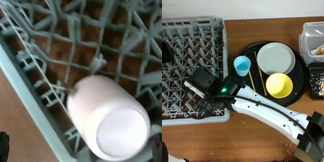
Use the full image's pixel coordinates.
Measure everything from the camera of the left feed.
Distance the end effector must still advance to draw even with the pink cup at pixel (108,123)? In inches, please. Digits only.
1.4
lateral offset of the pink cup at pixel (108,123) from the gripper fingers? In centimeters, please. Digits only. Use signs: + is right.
2.4
